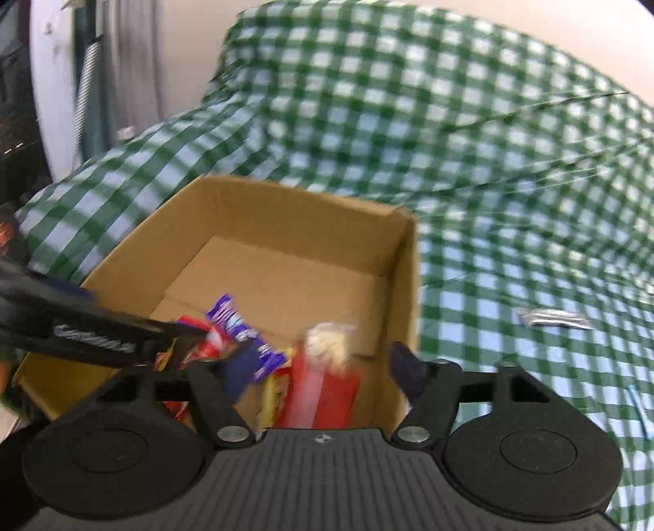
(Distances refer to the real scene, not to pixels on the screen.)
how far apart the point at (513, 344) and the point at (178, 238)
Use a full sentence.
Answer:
The segment joining the point at (513, 344) and the point at (178, 238) has a length of 0.47 metres.
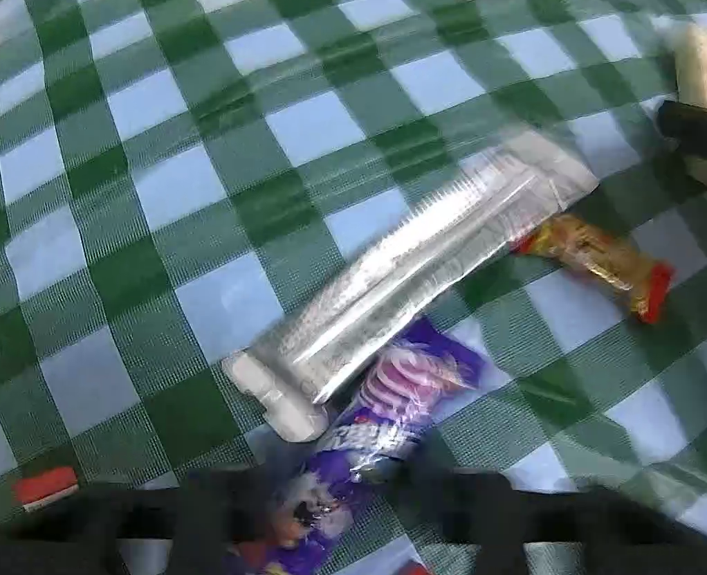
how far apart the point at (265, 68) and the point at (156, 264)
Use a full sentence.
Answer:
The segment joining the point at (265, 68) and the point at (156, 264) has a length of 0.10 metres.
